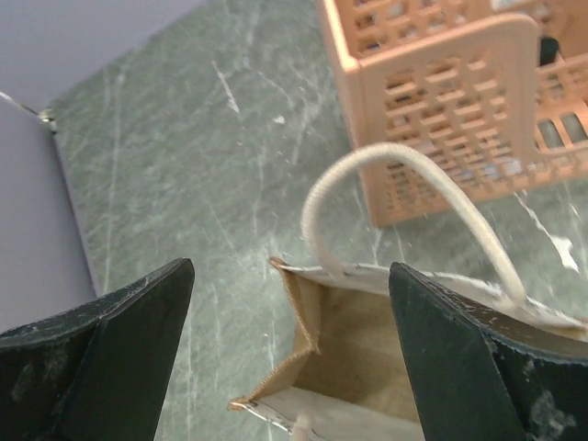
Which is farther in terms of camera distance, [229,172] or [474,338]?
[229,172]

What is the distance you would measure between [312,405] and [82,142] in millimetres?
510

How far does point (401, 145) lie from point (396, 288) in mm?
89

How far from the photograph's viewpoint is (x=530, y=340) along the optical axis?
73mm

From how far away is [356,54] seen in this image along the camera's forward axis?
0.852 feet

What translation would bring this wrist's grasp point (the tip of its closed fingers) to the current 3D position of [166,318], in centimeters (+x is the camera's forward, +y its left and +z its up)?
(-2.8, 4.4, -1.4)

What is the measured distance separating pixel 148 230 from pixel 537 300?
465mm

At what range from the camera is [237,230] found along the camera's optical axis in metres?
0.455

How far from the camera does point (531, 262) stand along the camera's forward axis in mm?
364

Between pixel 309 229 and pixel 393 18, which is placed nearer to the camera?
pixel 309 229

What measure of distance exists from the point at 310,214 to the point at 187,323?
0.296m

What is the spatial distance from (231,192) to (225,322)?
164mm

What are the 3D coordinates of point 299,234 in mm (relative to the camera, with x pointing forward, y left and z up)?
(433, -8, -14)

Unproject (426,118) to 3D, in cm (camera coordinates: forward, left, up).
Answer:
(21.6, -8.1, 6.3)

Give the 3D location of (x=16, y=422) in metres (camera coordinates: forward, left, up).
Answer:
(0.060, 0.047, -0.034)

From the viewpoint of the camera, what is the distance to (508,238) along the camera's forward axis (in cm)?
37.6

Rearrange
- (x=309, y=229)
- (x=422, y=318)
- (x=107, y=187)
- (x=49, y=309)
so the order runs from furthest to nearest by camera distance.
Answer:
(x=107, y=187), (x=49, y=309), (x=309, y=229), (x=422, y=318)

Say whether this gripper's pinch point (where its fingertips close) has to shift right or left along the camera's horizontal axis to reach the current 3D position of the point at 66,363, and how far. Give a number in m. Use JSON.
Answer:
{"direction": "left", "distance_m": 0.046}

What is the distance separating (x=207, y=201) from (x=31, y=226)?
0.233 metres

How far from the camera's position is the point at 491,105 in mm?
212

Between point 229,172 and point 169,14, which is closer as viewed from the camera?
point 229,172

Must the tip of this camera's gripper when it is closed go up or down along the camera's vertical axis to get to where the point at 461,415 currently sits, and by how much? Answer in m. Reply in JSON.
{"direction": "down", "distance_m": 0.026}

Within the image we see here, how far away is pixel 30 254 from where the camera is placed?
444 millimetres

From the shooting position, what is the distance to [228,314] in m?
0.428

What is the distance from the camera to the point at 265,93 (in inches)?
19.68

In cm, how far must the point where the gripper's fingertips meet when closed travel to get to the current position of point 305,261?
27.5

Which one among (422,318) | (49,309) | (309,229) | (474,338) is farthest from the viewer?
(49,309)
